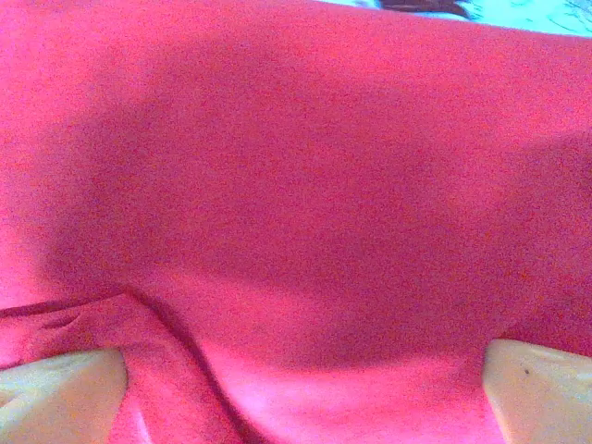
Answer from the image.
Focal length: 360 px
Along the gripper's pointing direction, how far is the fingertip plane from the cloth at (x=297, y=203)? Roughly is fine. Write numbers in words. One inch.
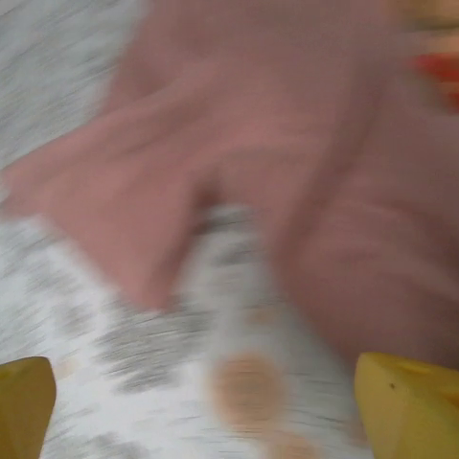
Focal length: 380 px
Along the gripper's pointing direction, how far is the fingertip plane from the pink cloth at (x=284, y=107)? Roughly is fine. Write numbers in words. Seven inches.
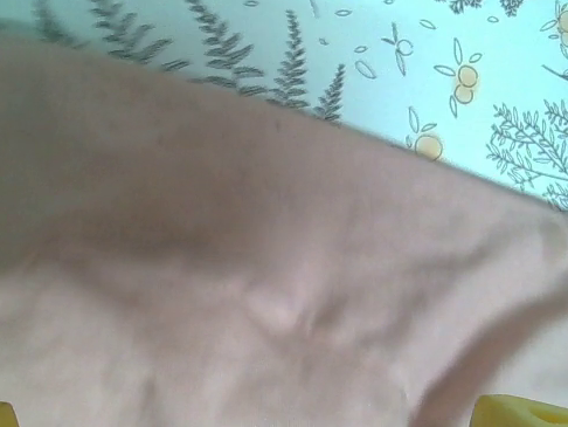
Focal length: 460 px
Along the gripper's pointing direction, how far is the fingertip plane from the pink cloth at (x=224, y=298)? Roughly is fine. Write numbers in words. Three inches.
